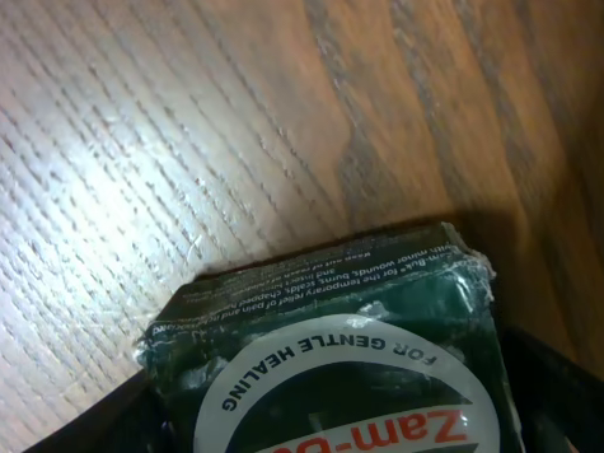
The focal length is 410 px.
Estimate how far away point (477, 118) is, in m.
0.09
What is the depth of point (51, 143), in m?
0.09
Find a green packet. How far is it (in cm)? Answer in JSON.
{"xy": [322, 351], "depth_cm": 7.1}
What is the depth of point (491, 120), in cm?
8.6
